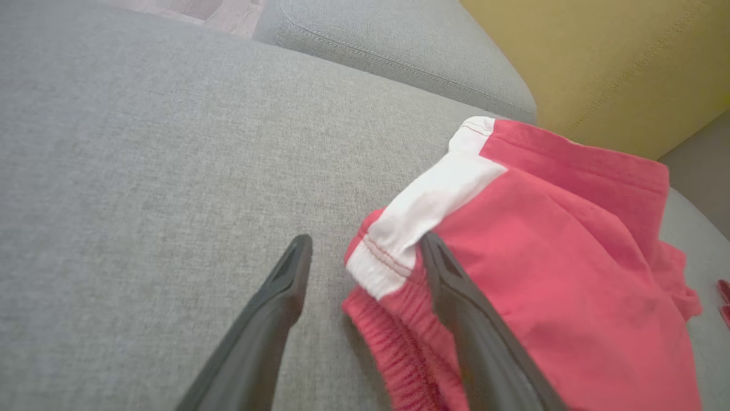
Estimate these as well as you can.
Could you estimate how far the spot at pixel (648, 70) is from the camera? (in m) Answer in JSON.
Answer: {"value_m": 0.460}
Estimate depth: the spot at pixel (132, 304). (in m) Answer in JSON.
Answer: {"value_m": 0.099}
Looking at this photo, would you say the spot at pixel (132, 84) is nearer to the camera than the spot at pixel (418, 306)? Answer in JSON.
Answer: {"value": false}
Camera distance of the spot at pixel (102, 61)? (in m) Answer in JSON.
Answer: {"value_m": 0.170}
Tell me the distance from the viewpoint to the spot at pixel (170, 138). (in m) Answer in JSON.
Answer: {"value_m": 0.147}
Taking depth into account, what's the distance between the spot at pixel (524, 54) and the spot at pixel (132, 84)? (in m) Answer in JSON.
Answer: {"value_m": 0.825}
What's the z-distance of the spot at pixel (524, 54) from the camera? (in m) Answer in JSON.
Answer: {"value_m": 0.687}
